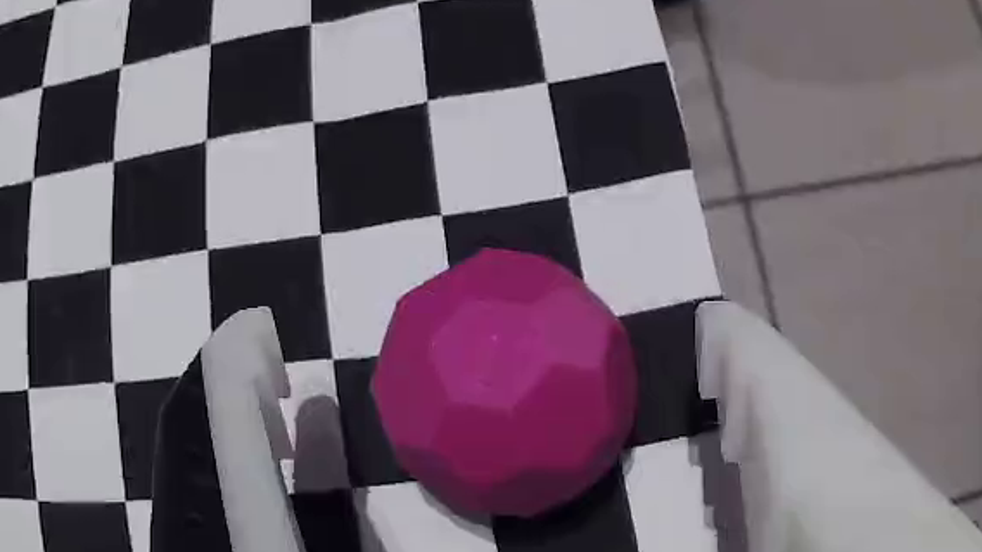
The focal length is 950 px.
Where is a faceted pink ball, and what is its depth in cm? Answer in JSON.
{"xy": [500, 379], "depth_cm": 10.5}
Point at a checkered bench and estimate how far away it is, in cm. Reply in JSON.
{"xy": [256, 19], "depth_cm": 16.3}
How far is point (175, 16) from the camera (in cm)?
16.3
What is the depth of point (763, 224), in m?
0.768
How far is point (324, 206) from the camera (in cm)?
14.8
